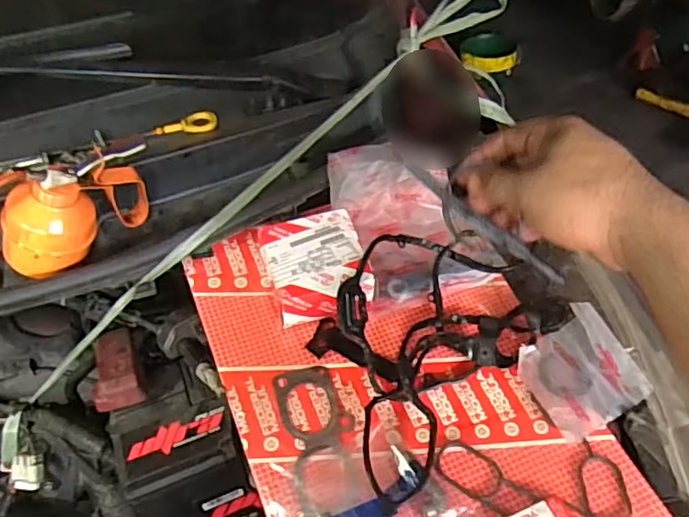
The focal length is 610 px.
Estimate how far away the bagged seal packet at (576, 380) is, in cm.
53.1
